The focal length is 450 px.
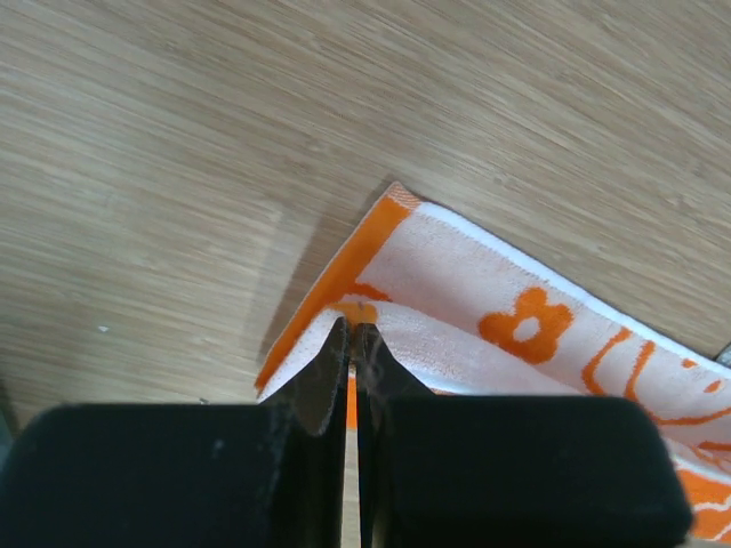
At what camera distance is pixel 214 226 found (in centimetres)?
18.7

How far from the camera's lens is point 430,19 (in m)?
0.161

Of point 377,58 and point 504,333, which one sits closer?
point 377,58

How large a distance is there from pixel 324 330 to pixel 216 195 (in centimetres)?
7.6

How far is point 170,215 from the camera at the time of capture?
0.599ft

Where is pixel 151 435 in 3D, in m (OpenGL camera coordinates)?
(-0.016, -0.012, -0.033)

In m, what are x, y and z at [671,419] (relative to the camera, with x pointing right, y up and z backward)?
(0.193, -0.091, -0.282)

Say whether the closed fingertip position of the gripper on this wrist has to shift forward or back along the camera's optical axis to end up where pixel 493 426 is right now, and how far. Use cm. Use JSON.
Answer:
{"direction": "back", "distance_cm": 11.6}

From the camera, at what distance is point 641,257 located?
221mm

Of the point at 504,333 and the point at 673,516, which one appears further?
the point at 504,333

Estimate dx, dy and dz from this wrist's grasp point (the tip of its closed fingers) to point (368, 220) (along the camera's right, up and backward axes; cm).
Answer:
(0.4, 4.2, -4.5)

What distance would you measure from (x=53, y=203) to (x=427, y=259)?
156 millimetres

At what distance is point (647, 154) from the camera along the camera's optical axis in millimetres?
196

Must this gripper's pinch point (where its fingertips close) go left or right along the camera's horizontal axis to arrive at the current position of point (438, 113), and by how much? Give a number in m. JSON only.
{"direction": "right", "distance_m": 0.032}

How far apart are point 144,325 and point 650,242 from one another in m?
0.245

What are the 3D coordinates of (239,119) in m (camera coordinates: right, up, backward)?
(-0.048, 0.059, -0.168)

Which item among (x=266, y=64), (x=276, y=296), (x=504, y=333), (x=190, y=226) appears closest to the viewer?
(x=266, y=64)

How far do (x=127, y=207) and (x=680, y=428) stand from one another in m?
0.341

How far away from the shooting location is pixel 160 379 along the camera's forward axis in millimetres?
221

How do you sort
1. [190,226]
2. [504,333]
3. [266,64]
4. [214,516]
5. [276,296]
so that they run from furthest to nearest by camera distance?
[504,333] > [276,296] > [190,226] > [266,64] > [214,516]

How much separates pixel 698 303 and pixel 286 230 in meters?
0.222

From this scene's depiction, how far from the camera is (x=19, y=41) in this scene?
148mm

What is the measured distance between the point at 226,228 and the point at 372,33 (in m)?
0.095

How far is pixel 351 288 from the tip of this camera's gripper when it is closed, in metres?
0.061

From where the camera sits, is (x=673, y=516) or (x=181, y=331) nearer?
(x=673, y=516)

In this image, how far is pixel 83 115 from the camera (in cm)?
16.1

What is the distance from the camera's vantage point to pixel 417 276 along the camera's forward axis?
0.211 m
